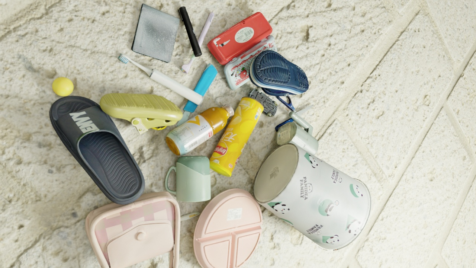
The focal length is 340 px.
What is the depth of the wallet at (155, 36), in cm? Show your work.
Edges: (161, 11), (150, 56)
True size across the view ~ 11.5 cm
Size in pixels = sqrt((161 - 150)**2 + (56 - 11)**2) = 46 px
Distance = focal length * true size / size in pixels = 340 * 11.5 / 46 = 85.0 cm
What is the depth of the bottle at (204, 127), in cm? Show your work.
Edges: (169, 149), (232, 107)
True size across the view ~ 18.9 cm
Size in pixels = sqrt((232 - 169)**2 + (149 - 107)**2) = 76 px
Distance = focal length * true size / size in pixels = 340 * 18.9 / 76 = 84.6 cm
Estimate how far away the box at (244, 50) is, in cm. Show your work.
Edges: (218, 62), (272, 28)
True size across the view ~ 17.7 cm
Size in pixels = sqrt((272 - 218)**2 + (62 - 28)**2) = 64 px
Distance = focal length * true size / size in pixels = 340 * 17.7 / 64 = 94.0 cm
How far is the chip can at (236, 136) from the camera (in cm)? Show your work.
Edges: (253, 99), (217, 173)
True size across the view ~ 22.0 cm
Size in pixels = sqrt((253 - 217)**2 + (173 - 99)**2) = 82 px
Distance = focal length * true size / size in pixels = 340 * 22.0 / 82 = 91.2 cm
